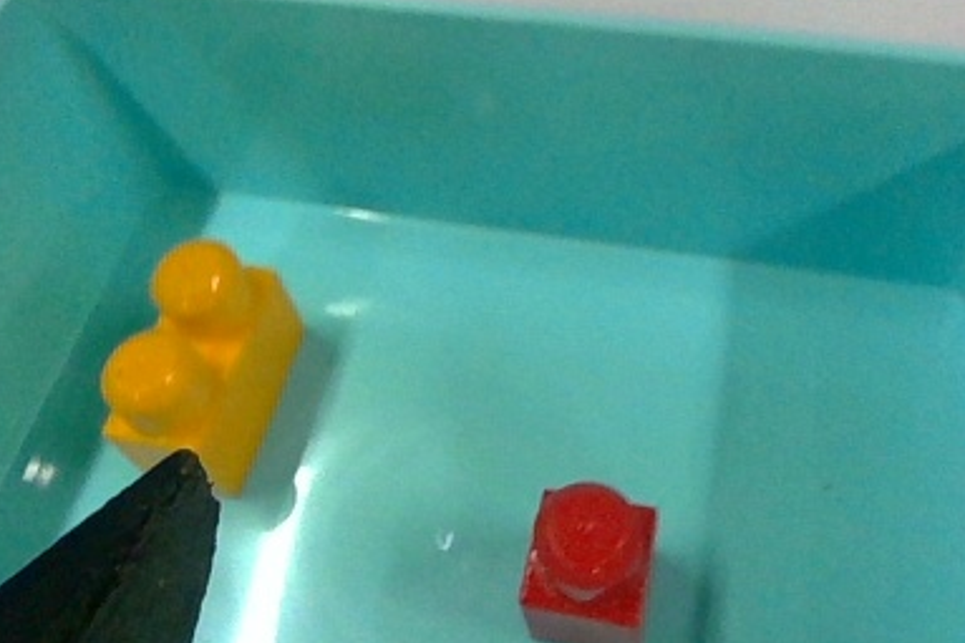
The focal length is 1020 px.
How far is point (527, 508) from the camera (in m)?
0.30
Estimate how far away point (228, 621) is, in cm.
29.0
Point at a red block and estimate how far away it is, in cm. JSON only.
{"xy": [588, 568], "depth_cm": 23.8}
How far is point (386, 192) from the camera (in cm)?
35.5
